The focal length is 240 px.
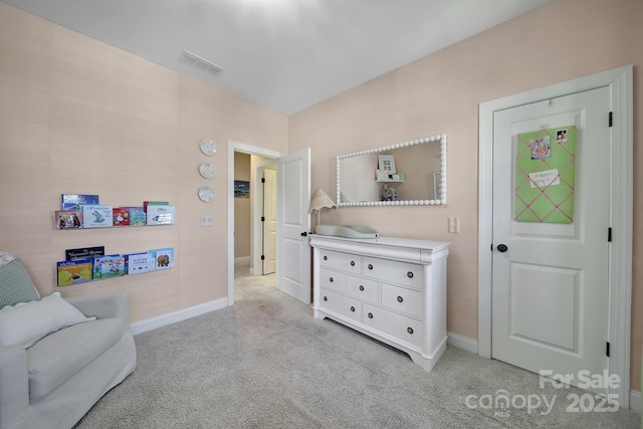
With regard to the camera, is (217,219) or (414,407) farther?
(217,219)

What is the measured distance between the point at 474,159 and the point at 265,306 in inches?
111

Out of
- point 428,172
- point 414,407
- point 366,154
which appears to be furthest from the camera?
point 366,154

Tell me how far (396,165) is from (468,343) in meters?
1.78

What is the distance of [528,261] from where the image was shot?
1.81 meters

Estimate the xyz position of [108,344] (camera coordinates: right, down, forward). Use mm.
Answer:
(-1386, 842, 1527)

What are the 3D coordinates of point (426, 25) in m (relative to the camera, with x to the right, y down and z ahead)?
(0.86, -1.55, 1.93)

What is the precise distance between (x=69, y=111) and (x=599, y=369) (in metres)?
4.50

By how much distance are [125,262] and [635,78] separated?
13.7ft

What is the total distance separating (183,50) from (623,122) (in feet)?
11.3

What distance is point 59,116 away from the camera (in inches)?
78.5

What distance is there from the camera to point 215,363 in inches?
75.2

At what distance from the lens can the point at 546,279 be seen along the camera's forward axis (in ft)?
5.76

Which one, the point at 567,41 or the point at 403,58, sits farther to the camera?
the point at 403,58

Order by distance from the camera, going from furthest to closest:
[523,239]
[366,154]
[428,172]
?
[366,154], [428,172], [523,239]

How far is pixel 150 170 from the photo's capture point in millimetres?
2455

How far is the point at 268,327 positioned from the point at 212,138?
7.59ft

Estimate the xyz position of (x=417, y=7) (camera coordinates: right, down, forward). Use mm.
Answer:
(719, -1550, 1762)

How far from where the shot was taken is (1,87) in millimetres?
1777

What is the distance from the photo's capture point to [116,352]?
5.35 feet

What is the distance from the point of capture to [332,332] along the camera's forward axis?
2.41 metres

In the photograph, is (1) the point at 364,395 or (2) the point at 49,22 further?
(2) the point at 49,22

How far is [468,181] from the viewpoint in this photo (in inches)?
81.6
